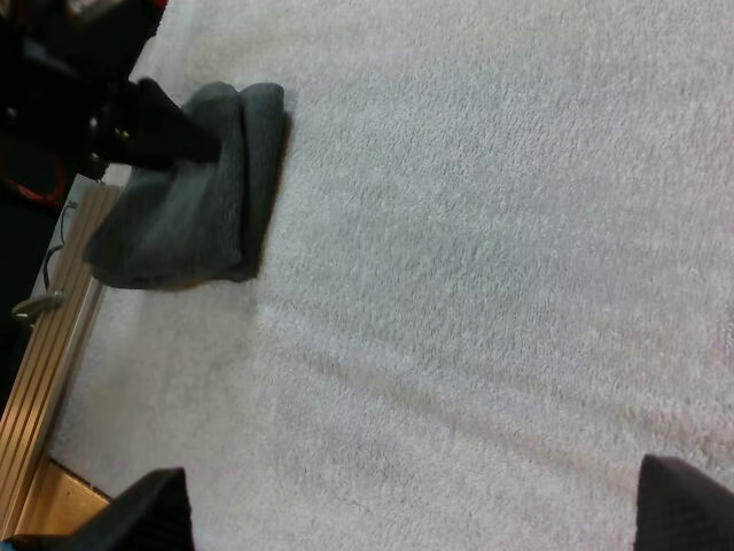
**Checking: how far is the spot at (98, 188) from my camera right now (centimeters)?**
71.3 cm from the camera.

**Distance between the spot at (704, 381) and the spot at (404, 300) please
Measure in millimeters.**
It's about 183 mm.

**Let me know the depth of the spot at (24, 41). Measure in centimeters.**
44.1 cm.

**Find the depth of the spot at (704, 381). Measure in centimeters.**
32.7 cm or so.

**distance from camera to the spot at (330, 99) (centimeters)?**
Looks like 54.0 cm.

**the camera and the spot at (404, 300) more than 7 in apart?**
Yes.

